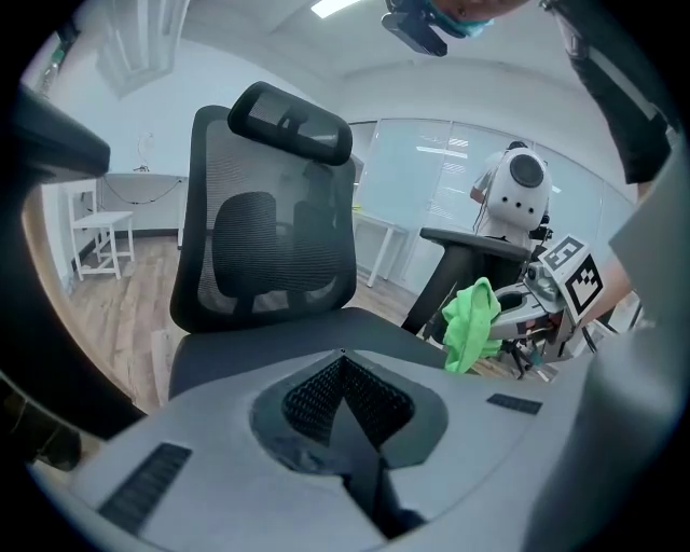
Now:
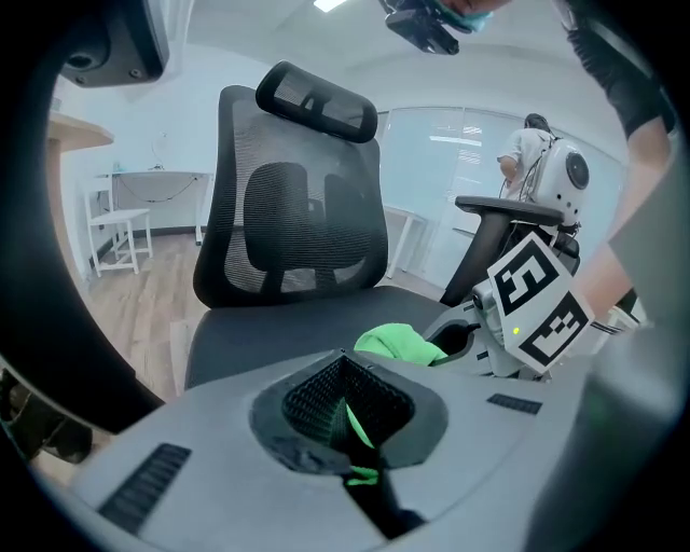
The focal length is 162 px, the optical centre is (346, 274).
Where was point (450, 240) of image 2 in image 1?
[430, 250]
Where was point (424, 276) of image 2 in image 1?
[404, 285]
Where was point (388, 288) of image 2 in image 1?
[355, 309]
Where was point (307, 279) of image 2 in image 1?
[279, 300]
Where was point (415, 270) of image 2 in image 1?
[396, 278]
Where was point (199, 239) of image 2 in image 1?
[181, 242]
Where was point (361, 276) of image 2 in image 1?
[331, 297]
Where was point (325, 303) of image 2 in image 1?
[292, 325]
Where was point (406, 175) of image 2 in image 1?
[391, 185]
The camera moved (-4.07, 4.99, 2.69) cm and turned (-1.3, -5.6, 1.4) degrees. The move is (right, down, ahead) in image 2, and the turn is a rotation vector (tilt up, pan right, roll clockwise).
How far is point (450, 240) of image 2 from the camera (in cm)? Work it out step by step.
In image 1: (430, 250)
Lens distortion: too large to triangulate
Depth by eye ≈ 203.9 cm
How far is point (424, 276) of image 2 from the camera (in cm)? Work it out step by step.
In image 1: (404, 285)
Lens distortion: small
With the camera's turn undone = (404, 285) rotated by (1.3, 5.6, -1.4) degrees = (423, 280)
Disparity in y = 280 − 276 = 4 px, too small to triangulate
Depth by eye ≈ 231.4 cm
